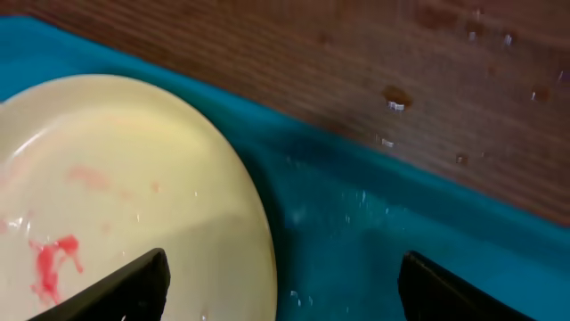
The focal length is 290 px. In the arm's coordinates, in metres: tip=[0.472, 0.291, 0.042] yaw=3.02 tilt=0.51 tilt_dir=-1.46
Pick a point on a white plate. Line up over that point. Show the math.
White plate: pixel (126, 178)
Spot straight below the gripper: (293, 238)
Gap right in the picture ≈ -0.082 m
Gap up in the picture ≈ 0.027 m
Picture right, in the arm's axes = (cos(yaw), sin(yaw)) = (cos(3.02), sin(3.02)) = (-0.993, 0.121)
Picture up, in the arm's axes = (-sin(yaw), cos(yaw)) = (-0.121, -0.993)
Move = gap right × picture right + gap up × picture up = -0.082 × (-0.993, 0.121) + 0.027 × (-0.121, -0.993) = (0.078, -0.037) m
Target = tip + move = (0.472, 0.291) + (0.078, -0.037) = (0.550, 0.254) m
Distance to move = √(0.078² + (-0.037)²) = 0.086 m
Lined up already (within 0.02 m)? 0.086 ≥ 0.02, so no
